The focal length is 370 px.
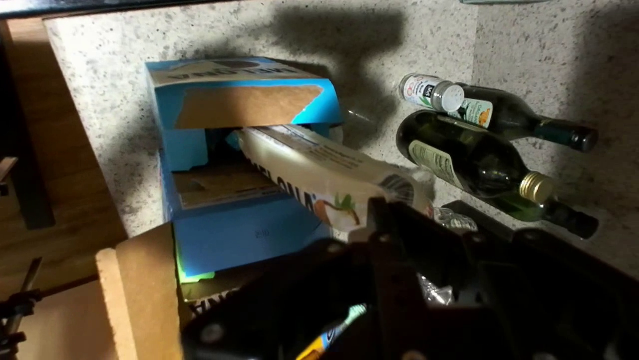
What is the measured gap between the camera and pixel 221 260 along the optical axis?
32.3 cm

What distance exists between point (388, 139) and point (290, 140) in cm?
41.4

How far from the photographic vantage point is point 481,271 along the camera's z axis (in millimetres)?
100

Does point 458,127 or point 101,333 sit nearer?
point 458,127

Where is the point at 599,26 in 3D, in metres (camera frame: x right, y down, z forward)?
(0.355, -0.197, 0.469)

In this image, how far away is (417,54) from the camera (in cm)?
59.5

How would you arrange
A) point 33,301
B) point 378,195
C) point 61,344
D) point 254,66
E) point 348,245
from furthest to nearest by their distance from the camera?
point 61,344, point 33,301, point 254,66, point 378,195, point 348,245

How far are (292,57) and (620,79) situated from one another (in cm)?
42.3

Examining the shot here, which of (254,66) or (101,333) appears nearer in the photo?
(254,66)

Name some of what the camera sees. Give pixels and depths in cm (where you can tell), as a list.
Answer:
- small blue box (199,72)
- counter (95,55): 40.8 cm

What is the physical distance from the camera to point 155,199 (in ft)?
1.64

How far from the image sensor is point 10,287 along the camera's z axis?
129.2cm

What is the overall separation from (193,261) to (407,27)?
46.5 cm

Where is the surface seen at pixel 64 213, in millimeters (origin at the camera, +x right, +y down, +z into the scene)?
(-898, 114, 1278)

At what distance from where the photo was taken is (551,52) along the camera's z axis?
1.739ft

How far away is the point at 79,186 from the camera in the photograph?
4.160 feet

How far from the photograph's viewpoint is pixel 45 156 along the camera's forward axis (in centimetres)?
118.8

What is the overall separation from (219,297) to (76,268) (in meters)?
1.34
